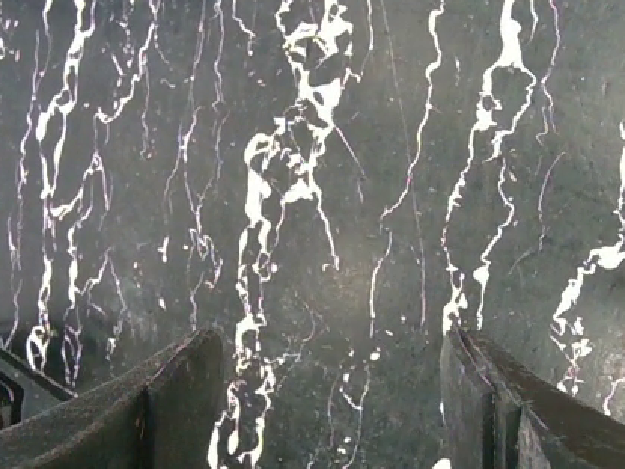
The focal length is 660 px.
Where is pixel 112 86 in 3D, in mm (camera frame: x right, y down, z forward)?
(-132, -97, 449)

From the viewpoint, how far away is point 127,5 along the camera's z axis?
437 millimetres

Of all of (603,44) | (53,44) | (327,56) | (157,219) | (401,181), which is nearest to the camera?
(603,44)

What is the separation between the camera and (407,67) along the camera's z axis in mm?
311

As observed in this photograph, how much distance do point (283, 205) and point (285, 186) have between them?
11 mm

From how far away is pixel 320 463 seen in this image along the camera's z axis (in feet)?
1.140

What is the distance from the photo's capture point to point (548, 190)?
26.9cm

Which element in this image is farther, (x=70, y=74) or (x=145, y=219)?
(x=70, y=74)

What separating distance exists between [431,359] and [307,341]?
0.246 feet

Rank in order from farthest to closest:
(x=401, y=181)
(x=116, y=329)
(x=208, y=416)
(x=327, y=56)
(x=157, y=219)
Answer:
1. (x=116, y=329)
2. (x=157, y=219)
3. (x=327, y=56)
4. (x=401, y=181)
5. (x=208, y=416)

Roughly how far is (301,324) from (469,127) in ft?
0.452

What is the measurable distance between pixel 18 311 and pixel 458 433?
0.486m

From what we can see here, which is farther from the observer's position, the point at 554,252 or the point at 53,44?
the point at 53,44

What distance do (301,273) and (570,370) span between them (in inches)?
5.82

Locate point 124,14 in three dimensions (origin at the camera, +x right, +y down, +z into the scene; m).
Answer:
(-0.121, -0.142, 0.439)

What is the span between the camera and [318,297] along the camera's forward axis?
346 millimetres

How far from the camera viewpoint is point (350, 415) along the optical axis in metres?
0.335

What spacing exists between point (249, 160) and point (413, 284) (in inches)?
4.87

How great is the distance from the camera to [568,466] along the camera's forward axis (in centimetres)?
6.5

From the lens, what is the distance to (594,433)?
80 millimetres

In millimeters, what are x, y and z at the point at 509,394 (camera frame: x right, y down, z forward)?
(30, 24, 95)

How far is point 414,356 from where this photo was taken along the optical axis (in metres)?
0.310
